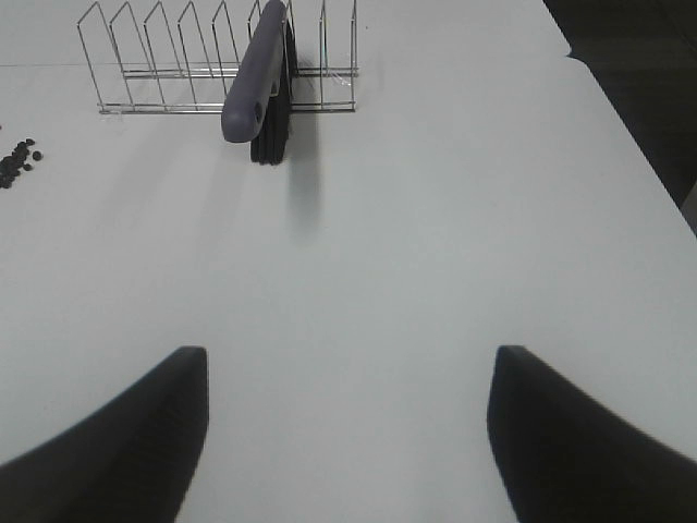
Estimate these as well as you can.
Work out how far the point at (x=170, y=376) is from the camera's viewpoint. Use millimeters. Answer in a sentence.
The point at (x=170, y=376) has a depth from the camera of 99 millimeters.
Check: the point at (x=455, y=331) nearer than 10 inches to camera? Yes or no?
No
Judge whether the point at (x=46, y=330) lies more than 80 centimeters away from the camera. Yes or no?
No
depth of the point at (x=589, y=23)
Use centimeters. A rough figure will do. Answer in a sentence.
From the viewpoint of this photo, the point at (x=589, y=23) is 264 centimeters away.
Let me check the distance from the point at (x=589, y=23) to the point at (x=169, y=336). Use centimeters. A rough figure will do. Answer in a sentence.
Measured in 3D, the distance from the point at (x=589, y=23) to the point at (x=169, y=336) is 280 centimeters.
